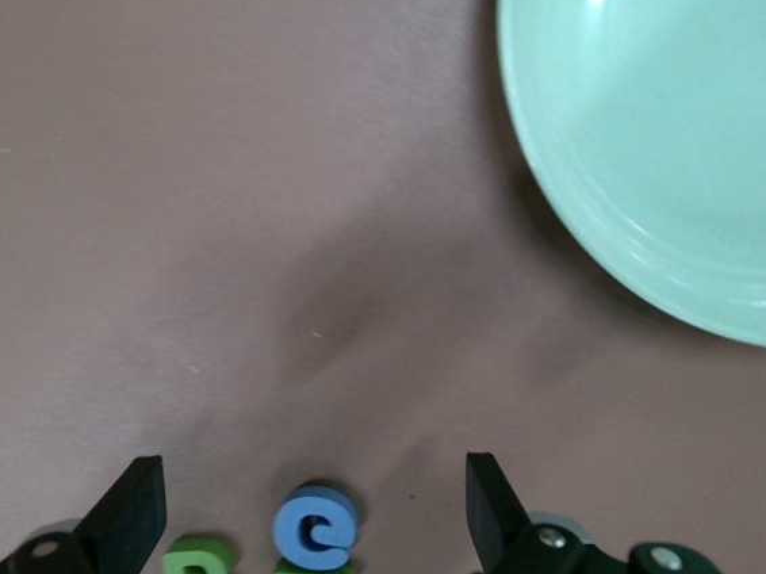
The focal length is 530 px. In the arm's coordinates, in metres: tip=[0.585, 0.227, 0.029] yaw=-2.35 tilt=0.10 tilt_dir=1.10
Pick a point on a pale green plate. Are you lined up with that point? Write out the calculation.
Pale green plate: at (639, 54)
Spot straight below the gripper: (329, 416)
Error right in the picture ≈ 0.104 m
Error up in the picture ≈ 0.127 m
Picture right, in the arm's axes = (cos(yaw), sin(yaw)) = (cos(-2.35), sin(-2.35)) = (-0.703, -0.711)
Picture up, in the arm's axes = (-sin(yaw), cos(yaw)) = (0.711, -0.703)
Move = error right × picture right + error up × picture up = 0.104 × (-0.703, -0.711) + 0.127 × (0.711, -0.703) = (0.017, -0.163) m
New position = tip + move = (0.585, 0.227) + (0.017, -0.163) = (0.602, 0.064) m
Length of the move = √(0.017² + (-0.163)²) = 0.164 m
Lined up (within 0.02 m)? 0.164 ≥ 0.02, so no
